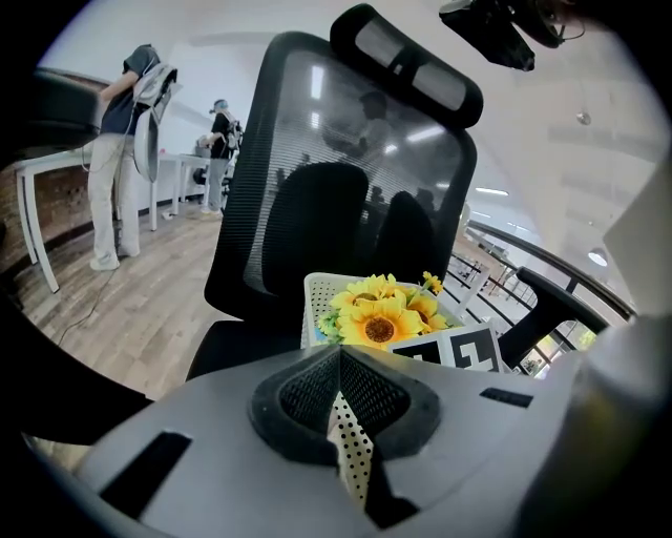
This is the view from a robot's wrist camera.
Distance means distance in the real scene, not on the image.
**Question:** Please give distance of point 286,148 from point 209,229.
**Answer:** Roughly 178.9cm

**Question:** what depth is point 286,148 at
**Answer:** Roughly 20.1cm

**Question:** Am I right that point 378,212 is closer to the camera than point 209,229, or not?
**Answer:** Yes

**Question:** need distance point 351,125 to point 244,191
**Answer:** Roughly 20.7cm

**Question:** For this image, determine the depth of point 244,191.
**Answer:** Roughly 20.8cm

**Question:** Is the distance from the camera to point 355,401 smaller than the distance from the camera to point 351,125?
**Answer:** Yes

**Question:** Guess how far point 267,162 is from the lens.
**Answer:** Roughly 20.1cm

